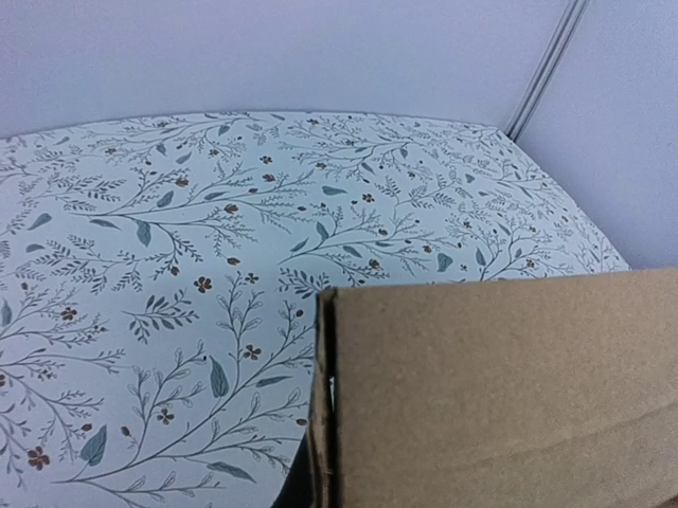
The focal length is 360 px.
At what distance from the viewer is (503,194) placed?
1.840 ft

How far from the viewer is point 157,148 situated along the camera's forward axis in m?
0.426

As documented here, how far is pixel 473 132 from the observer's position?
0.715 metres

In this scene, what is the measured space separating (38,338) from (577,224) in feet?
2.606

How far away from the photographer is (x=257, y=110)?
1.813 ft

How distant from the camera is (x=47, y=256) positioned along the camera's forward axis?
0.278m

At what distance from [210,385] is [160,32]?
0.451 meters

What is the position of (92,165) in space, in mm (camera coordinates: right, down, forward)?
(-306, -105, 377)

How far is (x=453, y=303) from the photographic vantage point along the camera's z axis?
0.198 ft

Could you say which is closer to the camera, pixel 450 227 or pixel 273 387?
pixel 273 387

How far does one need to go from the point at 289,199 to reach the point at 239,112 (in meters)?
0.220

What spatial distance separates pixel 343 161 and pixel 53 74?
0.447m

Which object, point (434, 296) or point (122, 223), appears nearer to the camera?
point (434, 296)

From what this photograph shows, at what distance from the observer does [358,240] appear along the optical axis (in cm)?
39.7

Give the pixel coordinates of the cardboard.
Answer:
(498,392)

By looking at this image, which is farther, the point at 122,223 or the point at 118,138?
the point at 118,138

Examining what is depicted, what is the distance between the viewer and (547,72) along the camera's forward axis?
67.9 cm

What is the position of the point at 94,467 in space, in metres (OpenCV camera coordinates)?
(-0.168, 0.152, 0.181)
